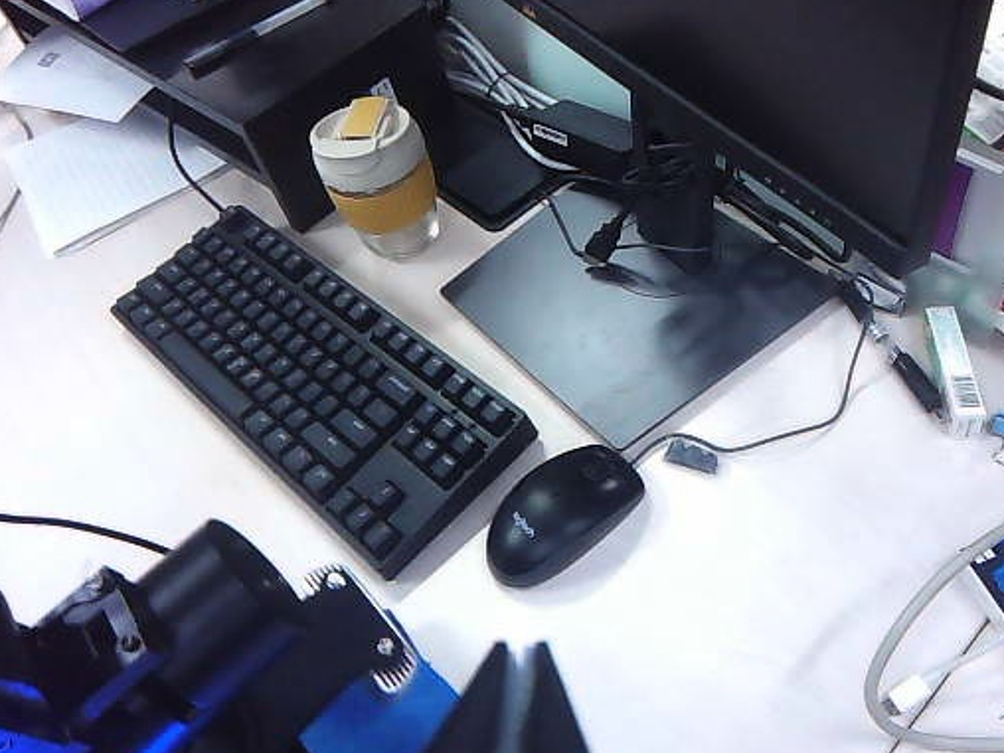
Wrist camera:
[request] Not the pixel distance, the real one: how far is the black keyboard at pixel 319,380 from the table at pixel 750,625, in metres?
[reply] 0.341 metres
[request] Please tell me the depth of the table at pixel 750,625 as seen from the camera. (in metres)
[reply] 0.530 metres
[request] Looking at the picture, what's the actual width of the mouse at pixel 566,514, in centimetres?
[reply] 6.2 centimetres
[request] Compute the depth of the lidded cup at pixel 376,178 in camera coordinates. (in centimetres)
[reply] 69.0 centimetres
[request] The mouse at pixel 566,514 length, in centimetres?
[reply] 10.9 centimetres
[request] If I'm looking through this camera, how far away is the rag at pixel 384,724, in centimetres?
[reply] 49.7 centimetres
